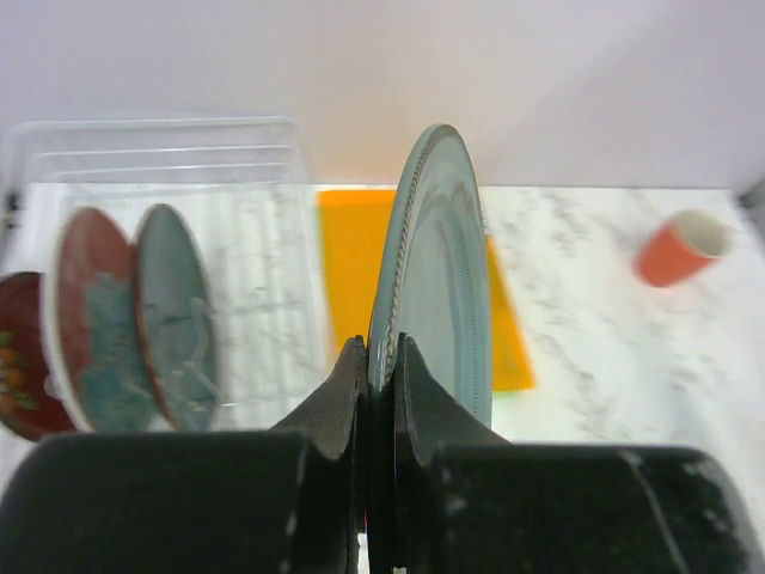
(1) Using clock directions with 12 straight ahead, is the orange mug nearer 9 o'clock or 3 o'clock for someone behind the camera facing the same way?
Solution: 3 o'clock
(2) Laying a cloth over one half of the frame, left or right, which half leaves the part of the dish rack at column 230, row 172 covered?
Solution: left
